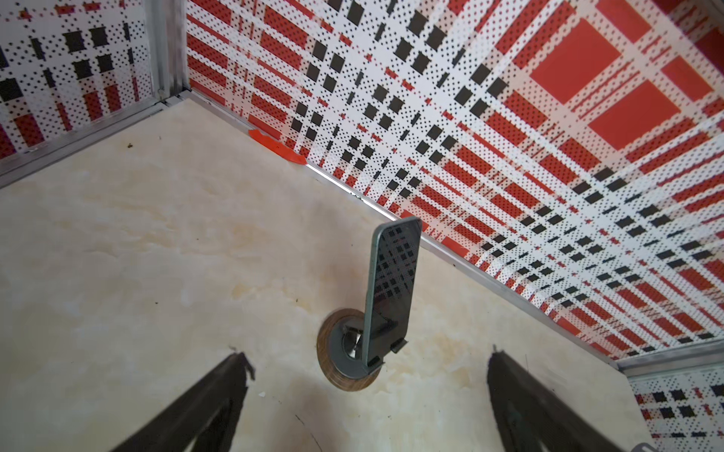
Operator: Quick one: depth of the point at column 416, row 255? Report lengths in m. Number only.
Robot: 0.274
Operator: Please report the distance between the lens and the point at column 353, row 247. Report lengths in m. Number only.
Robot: 0.432
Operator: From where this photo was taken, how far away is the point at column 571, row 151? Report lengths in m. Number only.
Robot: 0.397
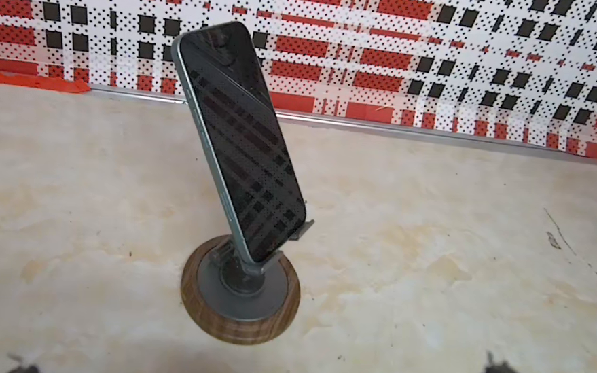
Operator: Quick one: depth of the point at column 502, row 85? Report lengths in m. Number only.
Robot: 0.651
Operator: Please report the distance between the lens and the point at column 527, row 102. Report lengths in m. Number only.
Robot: 0.670
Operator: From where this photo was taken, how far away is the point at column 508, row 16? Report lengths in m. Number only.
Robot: 0.584
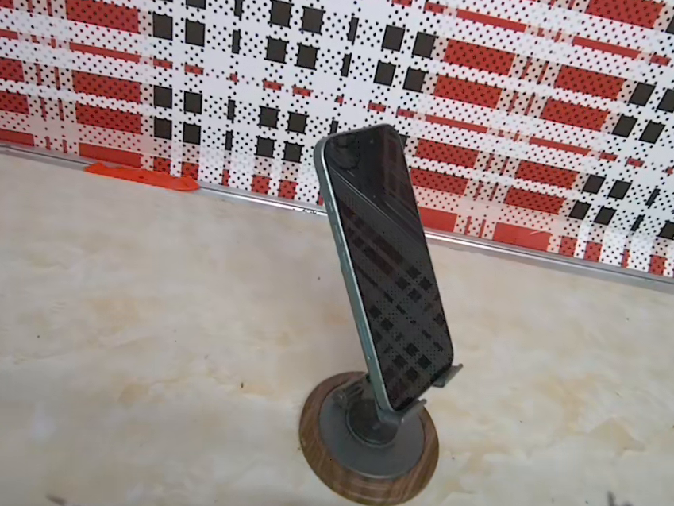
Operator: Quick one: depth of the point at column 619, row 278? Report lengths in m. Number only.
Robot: 0.589
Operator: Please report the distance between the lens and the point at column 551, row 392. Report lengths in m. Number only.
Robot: 0.430
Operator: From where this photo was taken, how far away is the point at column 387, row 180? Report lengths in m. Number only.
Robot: 0.308
